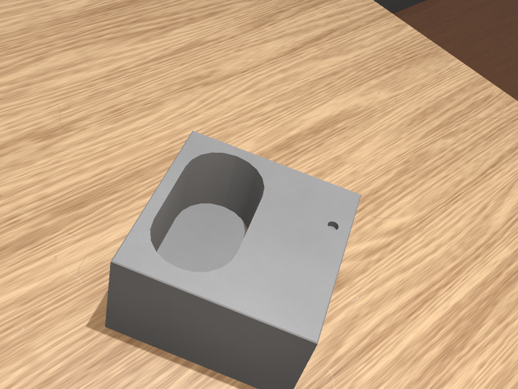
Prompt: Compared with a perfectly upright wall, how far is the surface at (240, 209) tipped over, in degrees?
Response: 0

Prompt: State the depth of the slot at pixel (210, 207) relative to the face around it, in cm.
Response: 4

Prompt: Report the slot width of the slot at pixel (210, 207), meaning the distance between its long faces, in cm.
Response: 4

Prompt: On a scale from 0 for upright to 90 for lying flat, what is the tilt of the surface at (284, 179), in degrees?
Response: 90

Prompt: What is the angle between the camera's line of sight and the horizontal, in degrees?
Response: 46

